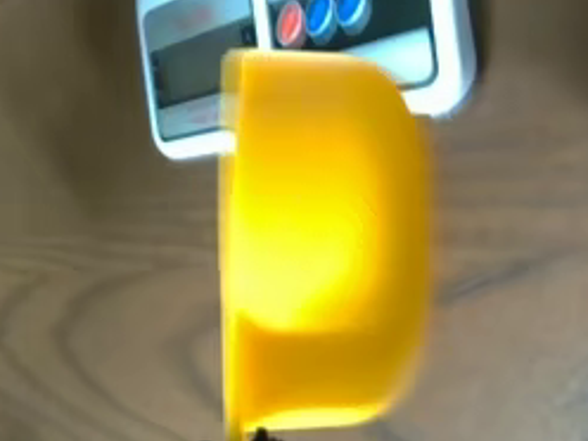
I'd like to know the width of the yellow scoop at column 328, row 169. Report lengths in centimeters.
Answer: 2.8 centimeters
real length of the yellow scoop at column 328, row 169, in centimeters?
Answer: 5.2 centimeters
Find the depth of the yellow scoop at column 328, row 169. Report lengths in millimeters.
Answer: 101 millimeters
